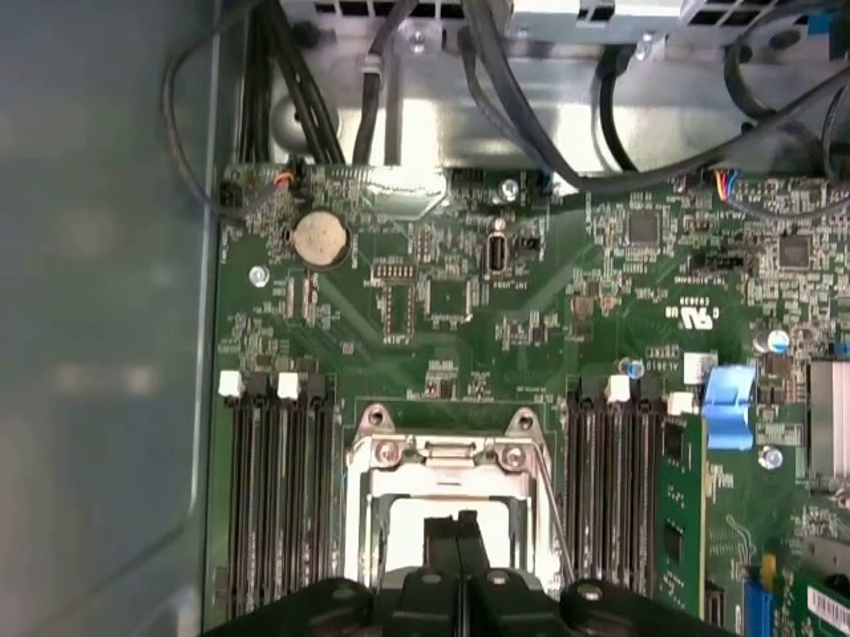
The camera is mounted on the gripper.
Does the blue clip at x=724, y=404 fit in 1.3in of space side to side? yes
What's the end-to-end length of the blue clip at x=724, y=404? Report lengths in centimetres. 3.0cm
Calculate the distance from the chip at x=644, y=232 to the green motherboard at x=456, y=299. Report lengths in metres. 0.076m
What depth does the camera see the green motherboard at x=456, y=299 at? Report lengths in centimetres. 20.0cm
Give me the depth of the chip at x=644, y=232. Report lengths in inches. 7.9in
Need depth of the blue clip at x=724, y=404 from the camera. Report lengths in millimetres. 194mm
